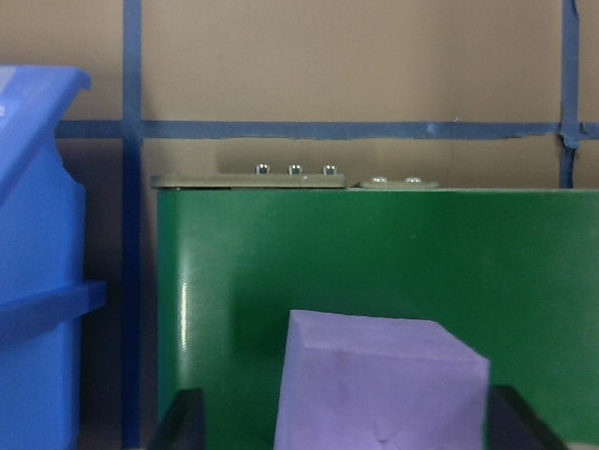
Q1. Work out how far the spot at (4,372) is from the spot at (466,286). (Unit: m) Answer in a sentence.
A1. The distance separating the spot at (4,372) and the spot at (466,286) is roughly 0.186 m.

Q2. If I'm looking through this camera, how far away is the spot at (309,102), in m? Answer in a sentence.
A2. In this image, the depth of the spot at (309,102) is roughly 0.268 m.

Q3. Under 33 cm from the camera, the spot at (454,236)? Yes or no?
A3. yes

